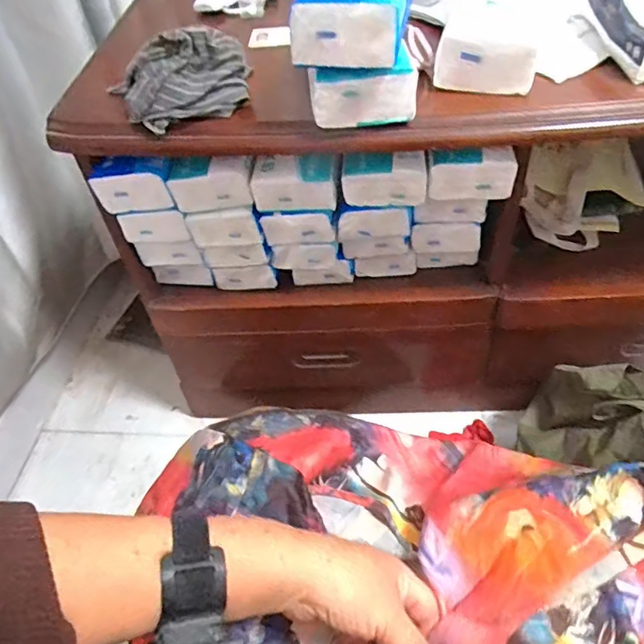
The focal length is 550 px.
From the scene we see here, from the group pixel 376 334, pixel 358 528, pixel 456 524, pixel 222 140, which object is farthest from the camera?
pixel 376 334

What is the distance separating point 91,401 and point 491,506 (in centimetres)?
85.5

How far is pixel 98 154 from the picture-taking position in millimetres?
606

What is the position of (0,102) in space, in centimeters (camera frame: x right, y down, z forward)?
(-46.7, -31.8, 79.9)

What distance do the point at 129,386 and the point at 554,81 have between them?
856mm

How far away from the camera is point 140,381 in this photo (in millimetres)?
1045

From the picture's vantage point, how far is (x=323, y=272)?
0.753 m

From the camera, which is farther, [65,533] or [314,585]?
[314,585]

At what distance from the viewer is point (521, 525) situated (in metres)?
0.371

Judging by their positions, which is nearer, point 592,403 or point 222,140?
point 222,140

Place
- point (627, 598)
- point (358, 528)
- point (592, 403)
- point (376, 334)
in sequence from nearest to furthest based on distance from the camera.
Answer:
point (627, 598) < point (358, 528) < point (592, 403) < point (376, 334)

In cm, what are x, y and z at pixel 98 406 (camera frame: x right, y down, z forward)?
(-41.6, 15.8, 102.3)

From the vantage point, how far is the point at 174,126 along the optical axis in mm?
535

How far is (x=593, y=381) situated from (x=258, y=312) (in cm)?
44.0

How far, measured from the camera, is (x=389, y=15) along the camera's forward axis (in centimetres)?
41.4

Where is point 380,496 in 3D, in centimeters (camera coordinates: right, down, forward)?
(4.8, 14.3, 45.2)

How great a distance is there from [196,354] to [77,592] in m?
0.618

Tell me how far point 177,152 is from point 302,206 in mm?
147

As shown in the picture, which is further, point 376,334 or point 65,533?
point 376,334

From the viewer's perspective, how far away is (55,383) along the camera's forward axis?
101.2 centimetres

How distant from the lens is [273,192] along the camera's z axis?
607 mm

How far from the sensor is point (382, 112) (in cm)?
49.5

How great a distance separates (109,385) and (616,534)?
0.925m
